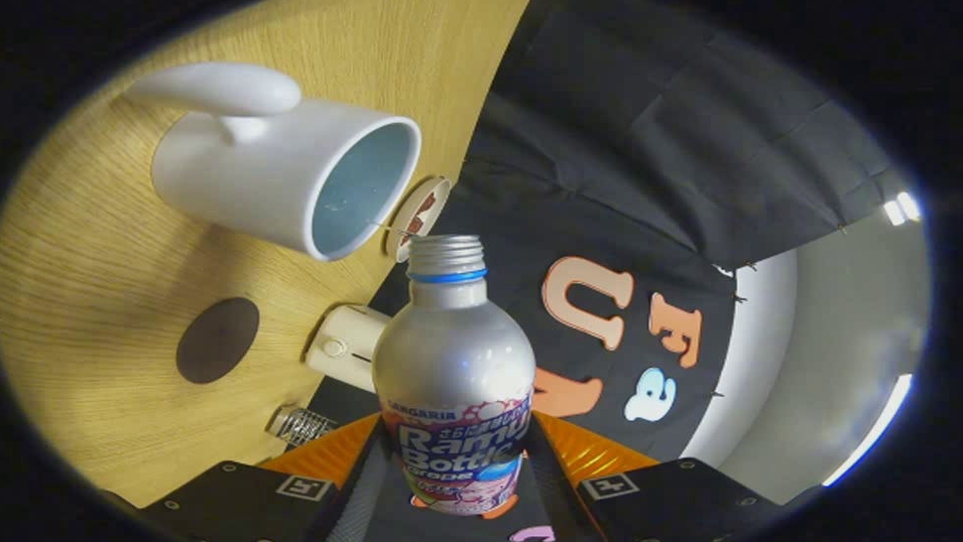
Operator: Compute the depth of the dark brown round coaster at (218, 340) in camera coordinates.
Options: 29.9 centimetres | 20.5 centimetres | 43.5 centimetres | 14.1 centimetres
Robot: 20.5 centimetres
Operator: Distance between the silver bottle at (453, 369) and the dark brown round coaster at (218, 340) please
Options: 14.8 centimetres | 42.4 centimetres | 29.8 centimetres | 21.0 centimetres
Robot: 21.0 centimetres
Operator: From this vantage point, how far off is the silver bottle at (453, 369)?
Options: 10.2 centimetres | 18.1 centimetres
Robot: 10.2 centimetres
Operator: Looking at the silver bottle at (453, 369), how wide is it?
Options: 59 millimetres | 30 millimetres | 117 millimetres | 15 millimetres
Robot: 59 millimetres
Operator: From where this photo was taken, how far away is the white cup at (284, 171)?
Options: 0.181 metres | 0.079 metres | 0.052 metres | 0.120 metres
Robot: 0.079 metres
